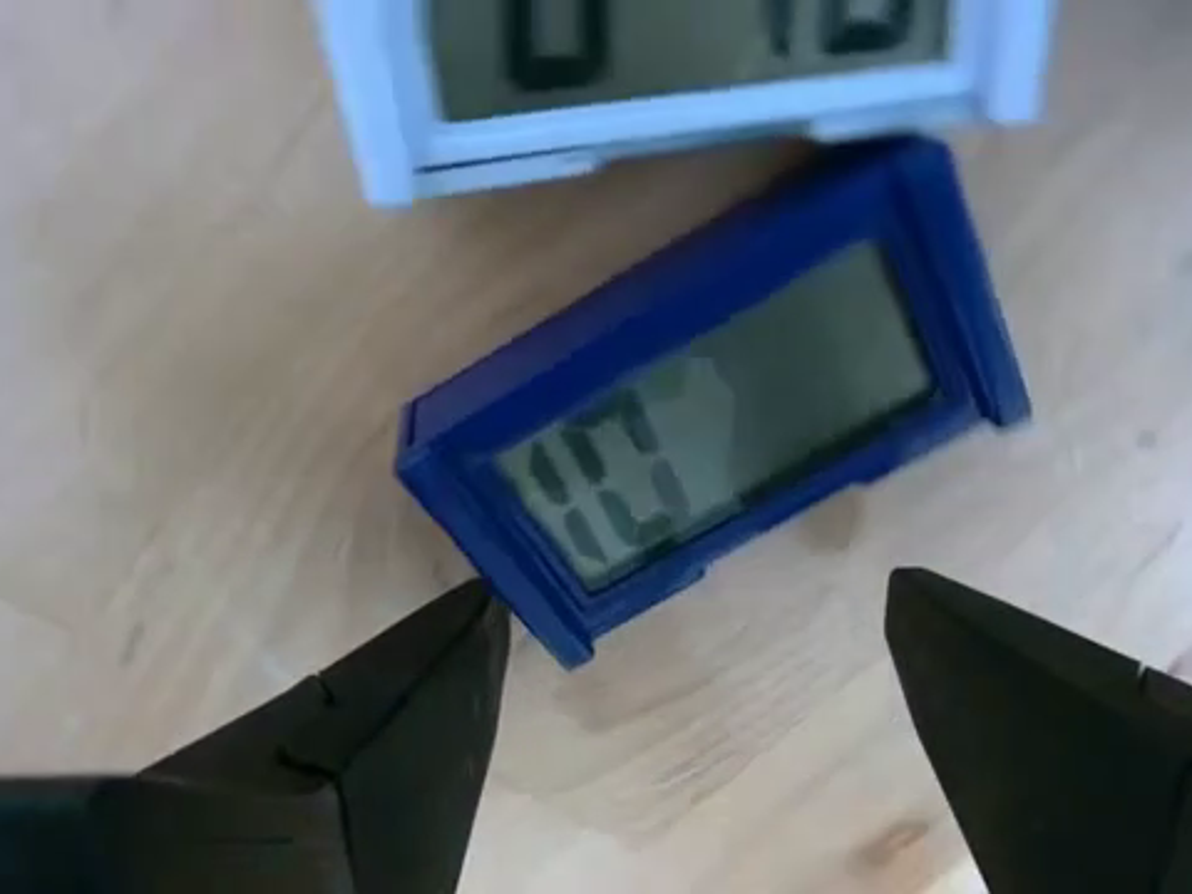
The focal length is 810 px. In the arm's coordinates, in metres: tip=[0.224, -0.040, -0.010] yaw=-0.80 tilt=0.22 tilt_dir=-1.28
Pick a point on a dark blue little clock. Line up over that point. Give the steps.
Dark blue little clock: pixel (711, 433)
Going straight down, the gripper lands at: (686, 583)
Error right in the picture ≈ -0.001 m
Error up in the picture ≈ 0.029 m
Picture right, in the arm's axes = (cos(yaw), sin(yaw)) = (cos(-0.80), sin(-0.80)) = (0.697, -0.717)
Picture up, in the arm's axes = (-sin(yaw), cos(yaw)) = (0.717, 0.697)
Move = error right × picture right + error up × picture up = -0.001 × (0.697, -0.717) + 0.029 × (0.717, 0.697) = (0.020, 0.021) m
New position = tip + move = (0.224, -0.040) + (0.020, 0.021) = (0.244, -0.019) m
Length of the move = √(0.020² + 0.021²) = 0.029 m
Lined up to begin with (within 0.02 m)? 0.029 ≥ 0.02, so no
